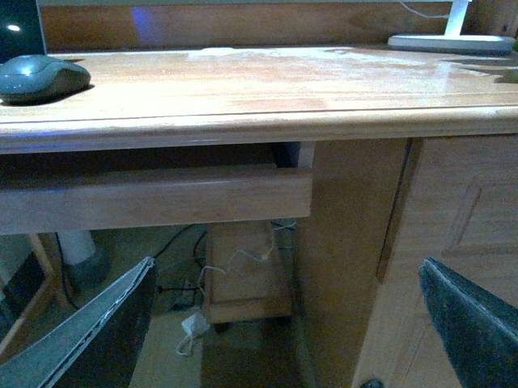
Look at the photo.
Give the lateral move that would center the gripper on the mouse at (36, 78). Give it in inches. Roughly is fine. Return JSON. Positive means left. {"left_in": 8}
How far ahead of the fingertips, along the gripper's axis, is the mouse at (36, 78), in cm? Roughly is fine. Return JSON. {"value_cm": 23}
